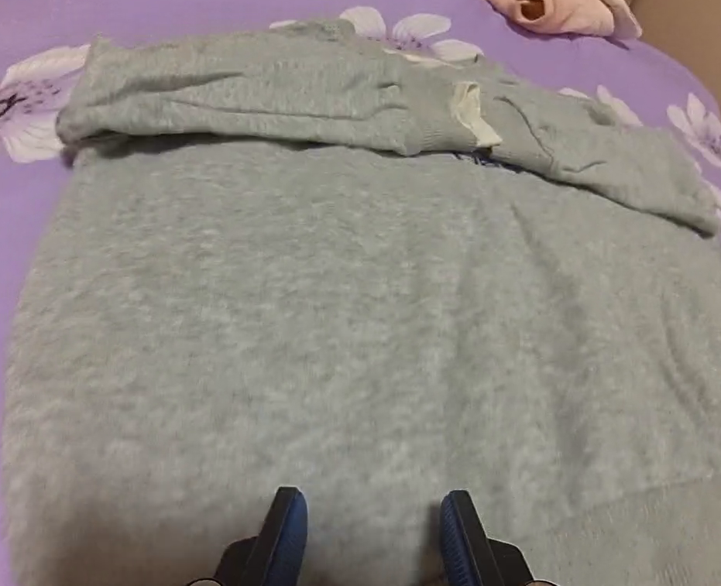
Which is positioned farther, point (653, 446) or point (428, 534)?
point (653, 446)

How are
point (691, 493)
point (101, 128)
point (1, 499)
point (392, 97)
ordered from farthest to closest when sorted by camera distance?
1. point (392, 97)
2. point (101, 128)
3. point (691, 493)
4. point (1, 499)

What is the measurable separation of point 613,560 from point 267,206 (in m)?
0.170

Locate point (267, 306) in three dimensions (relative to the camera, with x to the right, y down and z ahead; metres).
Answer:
(-0.029, 0.004, 0.148)

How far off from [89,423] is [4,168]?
173mm

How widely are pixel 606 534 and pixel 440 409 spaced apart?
0.063m

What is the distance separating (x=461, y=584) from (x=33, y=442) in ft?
0.350

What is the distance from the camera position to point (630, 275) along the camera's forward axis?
0.220 m

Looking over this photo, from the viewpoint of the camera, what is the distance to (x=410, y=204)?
209 millimetres

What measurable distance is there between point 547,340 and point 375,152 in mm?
132

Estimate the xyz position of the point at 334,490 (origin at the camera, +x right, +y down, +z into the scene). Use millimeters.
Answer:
(-7, 49, 112)

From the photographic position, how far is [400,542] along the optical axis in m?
0.105

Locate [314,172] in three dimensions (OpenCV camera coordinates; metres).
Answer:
(-0.020, -0.055, 0.210)

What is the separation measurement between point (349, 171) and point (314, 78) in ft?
0.301

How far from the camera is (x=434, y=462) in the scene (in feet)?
0.403

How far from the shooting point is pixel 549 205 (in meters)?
0.246

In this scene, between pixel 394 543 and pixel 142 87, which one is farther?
pixel 142 87

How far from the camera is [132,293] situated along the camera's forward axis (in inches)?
5.42

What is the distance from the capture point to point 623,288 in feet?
0.688

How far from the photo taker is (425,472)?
120 mm

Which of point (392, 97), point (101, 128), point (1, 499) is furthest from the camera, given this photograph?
point (392, 97)

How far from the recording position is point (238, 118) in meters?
0.213

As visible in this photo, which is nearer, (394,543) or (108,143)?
(394,543)
